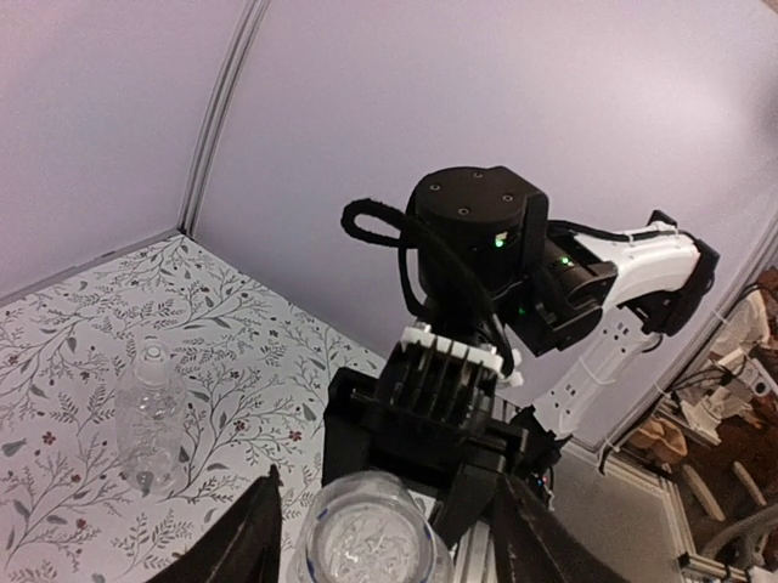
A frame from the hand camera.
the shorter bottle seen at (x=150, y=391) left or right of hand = Left
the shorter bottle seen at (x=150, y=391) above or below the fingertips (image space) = Above
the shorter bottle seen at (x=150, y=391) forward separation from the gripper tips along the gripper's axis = 168 mm
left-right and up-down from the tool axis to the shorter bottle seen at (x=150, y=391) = 195 mm to the left; 120 mm down
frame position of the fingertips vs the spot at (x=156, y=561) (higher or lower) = Higher
